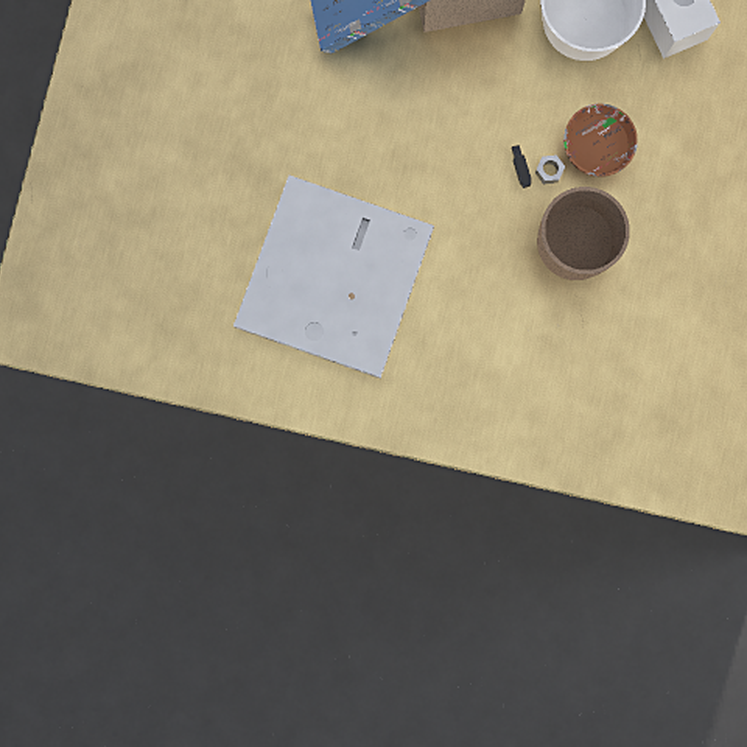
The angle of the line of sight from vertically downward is 5 deg.
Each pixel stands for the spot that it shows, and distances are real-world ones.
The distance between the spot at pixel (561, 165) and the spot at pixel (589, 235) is 8 cm.
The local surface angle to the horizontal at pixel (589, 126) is 1 deg.
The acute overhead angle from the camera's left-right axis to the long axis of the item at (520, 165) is 74 deg.
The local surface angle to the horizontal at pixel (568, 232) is 0 deg.
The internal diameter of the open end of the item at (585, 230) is 8 cm.
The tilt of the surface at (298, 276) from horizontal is 0 deg.
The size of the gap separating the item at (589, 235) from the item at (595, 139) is 3 cm.
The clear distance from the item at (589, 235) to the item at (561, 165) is 2 cm.
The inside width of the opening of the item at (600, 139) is 7 cm.
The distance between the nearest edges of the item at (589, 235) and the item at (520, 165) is 3 cm.
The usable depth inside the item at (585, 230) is 5 cm.
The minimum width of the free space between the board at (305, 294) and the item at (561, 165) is 12 cm.
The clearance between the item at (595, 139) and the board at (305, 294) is 16 cm.
